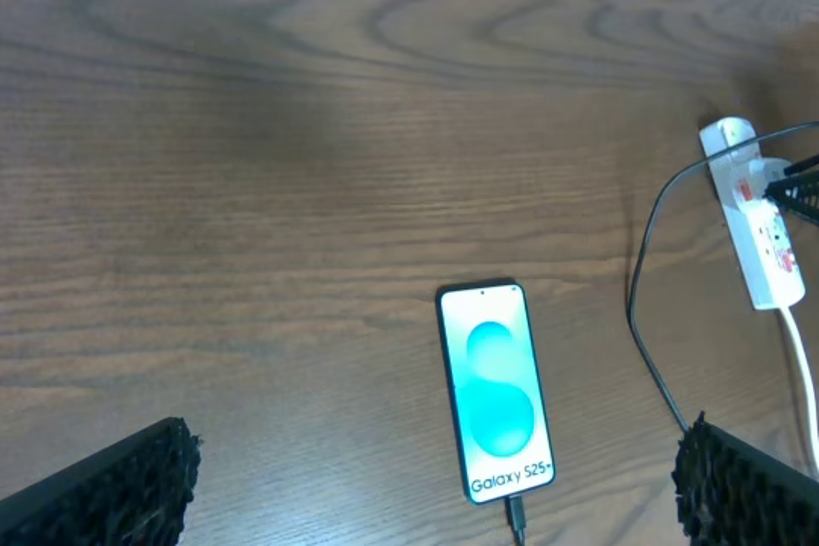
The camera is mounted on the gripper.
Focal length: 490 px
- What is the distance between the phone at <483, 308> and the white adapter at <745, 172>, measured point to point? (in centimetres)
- approx 31.6 cm
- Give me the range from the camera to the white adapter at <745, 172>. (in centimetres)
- 48.6 cm.
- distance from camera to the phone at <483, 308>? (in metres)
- Close to 0.383 m.
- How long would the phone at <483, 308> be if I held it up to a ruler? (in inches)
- Looks like 6.3 in.
